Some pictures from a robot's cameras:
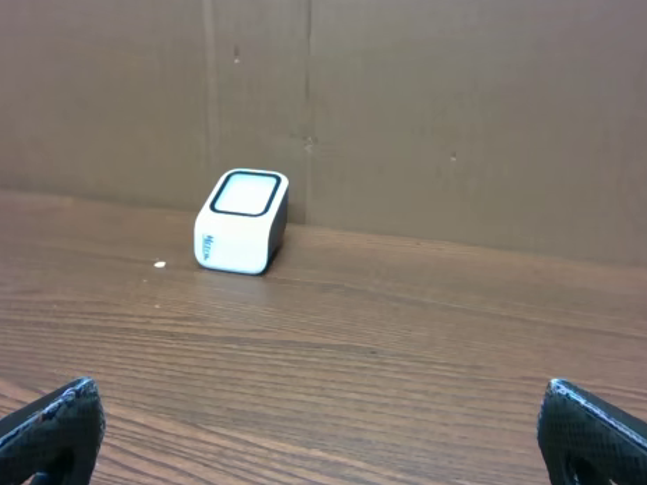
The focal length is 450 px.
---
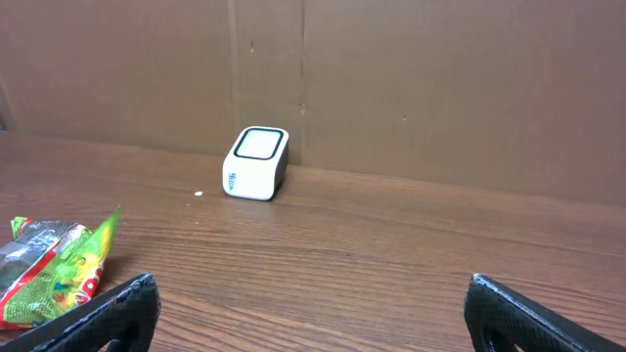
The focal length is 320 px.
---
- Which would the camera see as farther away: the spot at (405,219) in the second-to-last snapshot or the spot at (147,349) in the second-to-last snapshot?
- It's the spot at (405,219) in the second-to-last snapshot.
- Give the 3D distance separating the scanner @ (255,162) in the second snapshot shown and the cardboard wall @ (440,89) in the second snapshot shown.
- Somewhere around 0.339 meters.
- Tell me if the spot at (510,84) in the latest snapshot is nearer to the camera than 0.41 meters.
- no
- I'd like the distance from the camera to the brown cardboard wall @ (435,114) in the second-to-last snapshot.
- Somewhere near 0.563 meters.
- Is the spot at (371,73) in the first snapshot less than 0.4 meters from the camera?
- no
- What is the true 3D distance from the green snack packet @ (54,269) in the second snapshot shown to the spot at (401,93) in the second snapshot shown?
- That's roughly 0.540 meters.
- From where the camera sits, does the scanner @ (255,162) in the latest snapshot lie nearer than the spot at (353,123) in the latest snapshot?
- yes
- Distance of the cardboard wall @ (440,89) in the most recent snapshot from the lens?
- The depth is 0.545 meters.
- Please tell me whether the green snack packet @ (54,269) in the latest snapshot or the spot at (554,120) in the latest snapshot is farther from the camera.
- I'd go with the spot at (554,120) in the latest snapshot.
